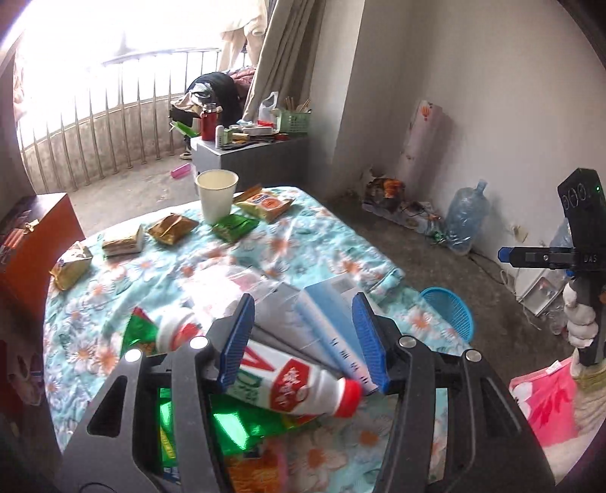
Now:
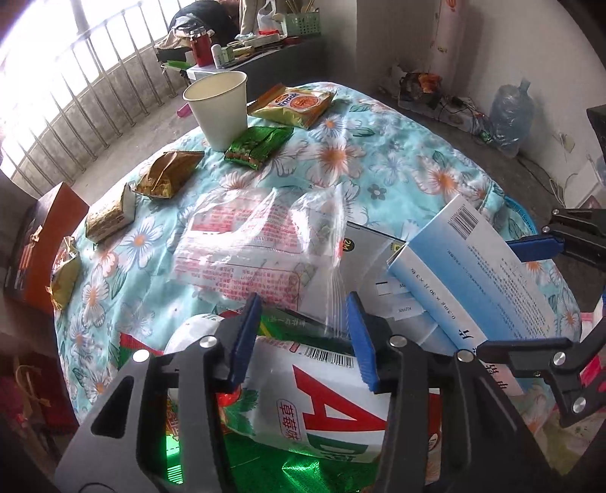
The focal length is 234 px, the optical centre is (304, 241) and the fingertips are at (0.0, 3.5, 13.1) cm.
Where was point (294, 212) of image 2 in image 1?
[247, 273]
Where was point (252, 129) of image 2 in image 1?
[233, 216]
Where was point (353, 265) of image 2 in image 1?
[274, 300]
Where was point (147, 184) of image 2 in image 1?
[158, 230]
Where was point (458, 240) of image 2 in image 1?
[336, 293]
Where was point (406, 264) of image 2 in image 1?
[302, 301]
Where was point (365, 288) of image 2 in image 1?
[276, 312]
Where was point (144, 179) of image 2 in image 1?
[156, 226]
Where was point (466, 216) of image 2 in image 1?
[345, 283]
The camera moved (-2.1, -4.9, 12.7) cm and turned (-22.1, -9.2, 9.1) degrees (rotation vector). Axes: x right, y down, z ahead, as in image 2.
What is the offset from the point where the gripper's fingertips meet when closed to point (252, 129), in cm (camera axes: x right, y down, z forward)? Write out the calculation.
Same point in image 1: (233, 216)
Lens distortion: too large to triangulate
Depth ≈ 24.8 cm
Right of the camera ≈ -6.2 cm
Down from the camera ≈ -13.2 cm
From the fingertips = (right, down, depth) - fingertips = (-6.2, -13.2, 24.8) - (0.0, 3.5, 13.1) = (-6.2, -16.7, 11.7) cm
Between the fingers? no
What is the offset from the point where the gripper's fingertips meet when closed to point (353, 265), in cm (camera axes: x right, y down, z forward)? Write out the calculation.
Same point in image 1: (274, 300)
Lens distortion: small
Without the rotation = (274, 300) rotated by (22.1, 9.2, -9.1) degrees = (315, 209)
Parallax in y = 209 - 265 = -56 px
Pixels from centre = 209 - 241 = -32 px
Depth = (focal length × move down - pixels from centre × move ahead) / parallax = (234 × (-4.9) - (-32) × 12.7) / (-56) = (-1146.6 - (-406.4)) / (-56) = -740.2 / (-56) = 13.2 cm
Right of the camera = (x - centre x) × depth / focal length = (353 - 304) × 13.2 / 234 = 2.8 cm
Down from the camera = (y - centre y) × depth / focal length = (265 - 241) × 13.2 / 234 = 1.4 cm
From the fingertips = (right, down, depth) - fingertips = (2.8, 1.4, 13.2) - (0.0, 3.5, 13.1) = (2.8, -2.1, 0.1) cm
Between the fingers? no
